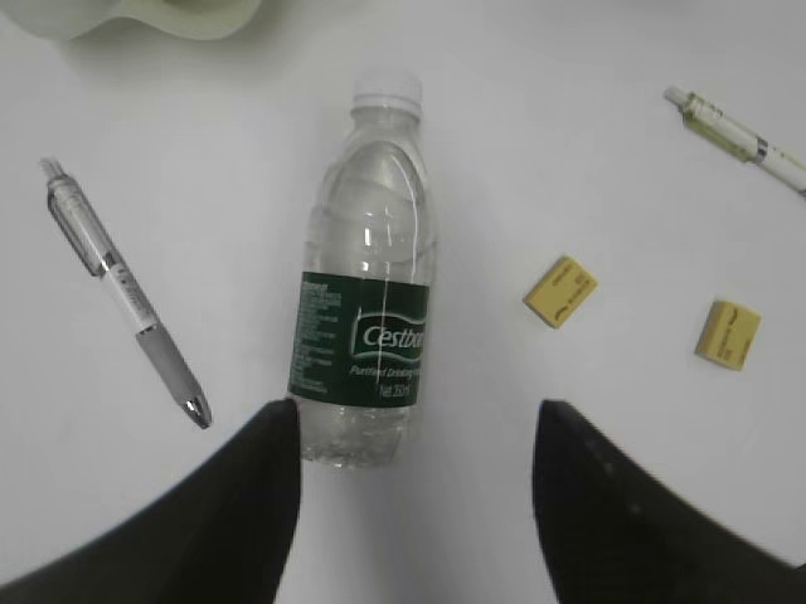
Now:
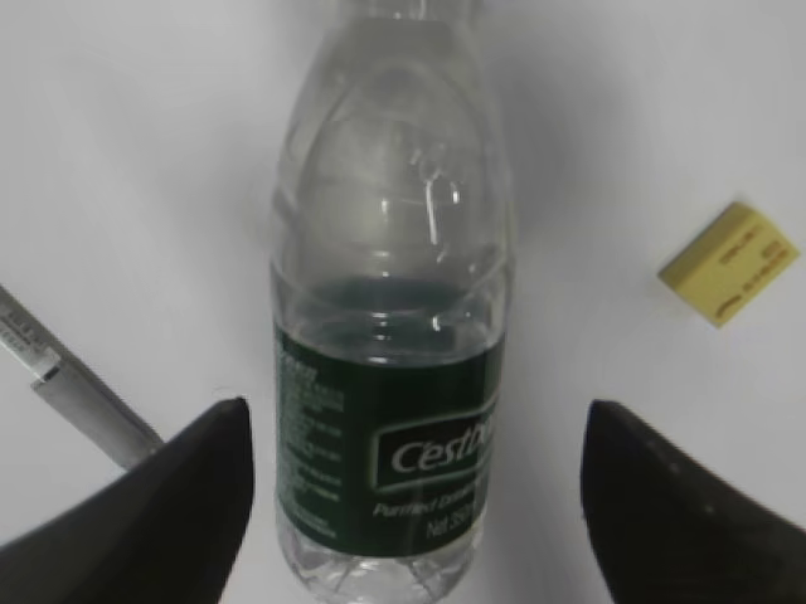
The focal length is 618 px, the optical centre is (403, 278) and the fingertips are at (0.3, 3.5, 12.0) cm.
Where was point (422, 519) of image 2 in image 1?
[378, 380]
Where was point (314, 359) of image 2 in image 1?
[327, 278]
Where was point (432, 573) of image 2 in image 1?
[382, 431]
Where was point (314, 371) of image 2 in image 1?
[326, 285]
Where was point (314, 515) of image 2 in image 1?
[314, 380]
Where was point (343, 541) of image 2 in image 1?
[331, 394]
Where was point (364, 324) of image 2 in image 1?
[357, 258]
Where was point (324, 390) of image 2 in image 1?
[330, 295]
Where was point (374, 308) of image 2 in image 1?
[363, 250]
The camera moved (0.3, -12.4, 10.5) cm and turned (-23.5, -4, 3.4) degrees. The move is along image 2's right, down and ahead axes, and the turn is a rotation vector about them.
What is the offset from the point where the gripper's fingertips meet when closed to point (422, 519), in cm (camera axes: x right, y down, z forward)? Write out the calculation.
Same point in image 1: (378, 380)
Lens distortion: small
Corrected for the turn = (378, 380) rotated by (23.5, 4, -3.4) degrees = (420, 123)
Shift in y = 123 − 519 = -396 px
Pixels from centre = 123 − 278 = -155 px
Depth = (focal length × move down − pixels from centre × move ahead) ÷ shift = (618 × (-12.4) − (-155) × 10.5) ÷ (-396) = (-7663.2 − (-1627.5)) ÷ (-396) = -6035.7 ÷ (-396) = 15.2 cm
Right of the camera = (x − centre x) × depth ÷ focal length = (422 − 403) × 15.2 ÷ 618 = 0.5 cm
Down from the camera = (y − centre y) × depth ÷ focal length = (519 − 278) × 15.2 ÷ 618 = 5.9 cm
From the fingertips = (right, down, depth) − fingertips = (0.5, 5.9, 15.2) − (0.3, 3.5, 12.0) = (0.2, 2.4, 3.2) cm
If I closed now, would that point be between the fingertips? no
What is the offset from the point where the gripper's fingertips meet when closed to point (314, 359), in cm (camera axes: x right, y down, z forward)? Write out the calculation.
Same point in image 1: (327, 278)
Lens distortion: small
Corrected for the turn = (327, 278) rotated by (23.5, 4, -3.4) degrees = (358, 14)
Shift in y = 14 − 359 = -345 px
Pixels from centre = 14 − 278 = -264 px
Depth = (focal length × move down − pixels from centre × move ahead) ÷ shift = (618 × (-12.4) − (-264) × 10.5) ÷ (-345) = (-7663.2 − (-2772)) ÷ (-345) = -4891.2 ÷ (-345) = 14.2 cm
Right of the camera = (x − centre x) × depth ÷ focal length = (314 − 403) × 14.2 ÷ 618 = -2.0 cm
Down from the camera = (y − centre y) × depth ÷ focal length = (359 − 278) × 14.2 ÷ 618 = 1.9 cm
From the fingertips = (right, down, depth) − fingertips = (-2.0, 1.9, 14.2) − (0.3, 3.5, 12.0) = (-2.3, -1.6, 2.2) cm
If I closed now, would that point be between the fingertips? no
